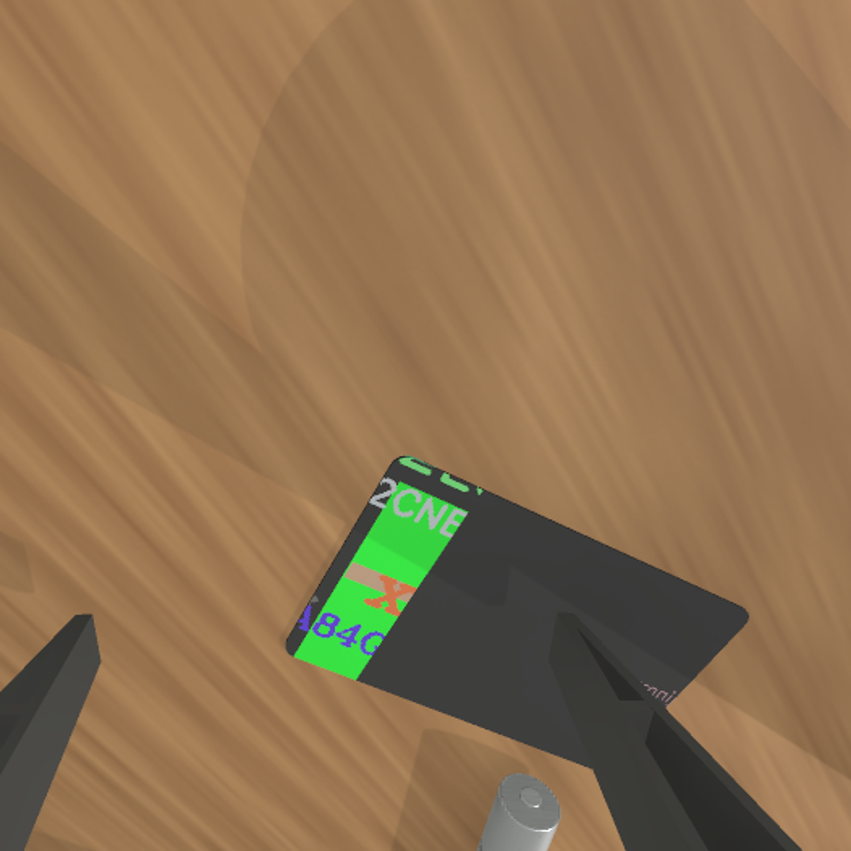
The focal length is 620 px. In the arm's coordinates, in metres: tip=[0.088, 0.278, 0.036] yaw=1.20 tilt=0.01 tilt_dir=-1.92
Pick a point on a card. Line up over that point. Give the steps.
Card: pixel (487, 604)
Spot straight below the gripper: (326, 611)
Gap right in the image ≈ 0.033 m
Gap up in the image ≈ 0.002 m
Image right, in the arm's axes = (cos(yaw), sin(yaw)) = (cos(1.20), sin(1.20)) = (0.362, 0.932)
Image up, in the arm's axes = (-sin(yaw), cos(yaw)) = (-0.932, 0.362)
Move = gap right · image right + gap up · image up = 0.033 · (0.362, 0.932) + 0.002 · (-0.932, 0.362) = (0.010, 0.031) m
New position = tip + move = (0.088, 0.278) + (0.010, 0.031) = (0.098, 0.309) m
Length of the move = √(0.010² + 0.031²) = 0.033 m
Lined up to begin with (within 0.02 m)? 0.033 ≥ 0.02, so no
